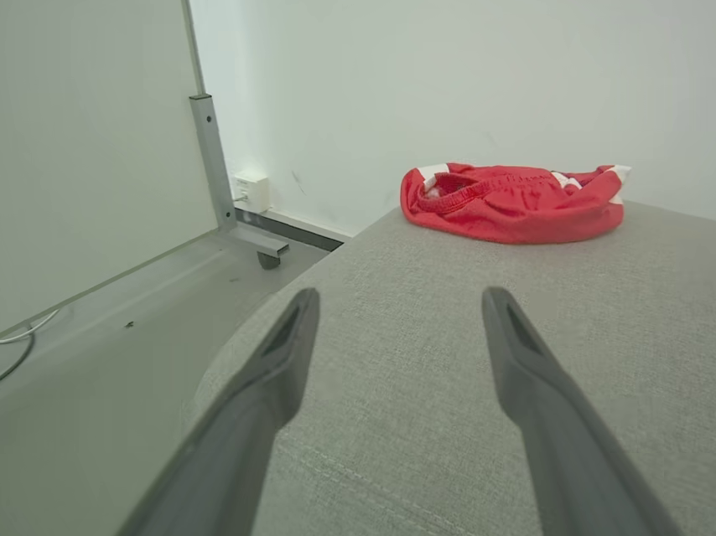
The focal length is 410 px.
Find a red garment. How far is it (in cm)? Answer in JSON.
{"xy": [505, 203], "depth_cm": 39.8}
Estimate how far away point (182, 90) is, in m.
0.789
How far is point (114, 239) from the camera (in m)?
0.771
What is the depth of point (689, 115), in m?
0.582
